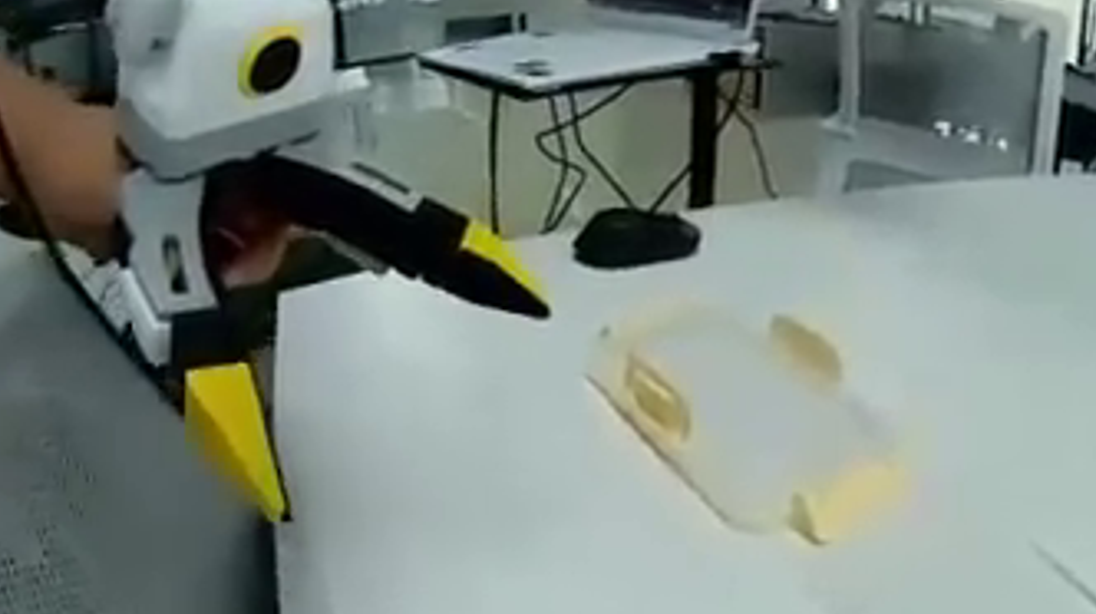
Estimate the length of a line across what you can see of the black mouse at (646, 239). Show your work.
True span ≈ 9.9 cm
Edge pixels: (576, 239), (698, 239)
Span in pixels = 698 − 576 = 122 px
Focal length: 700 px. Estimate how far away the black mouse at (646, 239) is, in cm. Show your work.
Depth = focal length × true span / span in pixels = 700 × 9.9 / 122 = 56.8 cm
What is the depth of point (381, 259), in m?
0.263
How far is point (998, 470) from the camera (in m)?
0.327
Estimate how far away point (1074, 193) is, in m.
0.813
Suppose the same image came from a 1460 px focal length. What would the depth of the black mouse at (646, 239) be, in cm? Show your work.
Depth = focal length × true span / span in pixels = 1460 × 9.9 / 122 = 118.5 cm
